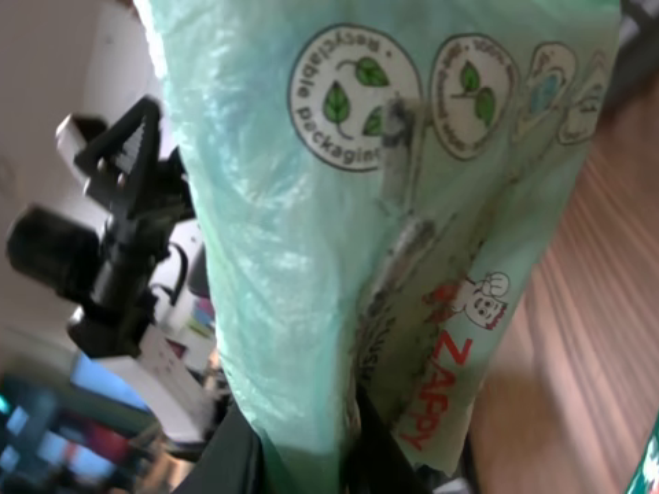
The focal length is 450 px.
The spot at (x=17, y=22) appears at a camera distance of 2.21 m.
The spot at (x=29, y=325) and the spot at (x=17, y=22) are 2.16 m apart.
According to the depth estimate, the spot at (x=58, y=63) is 2.32 m from the camera.
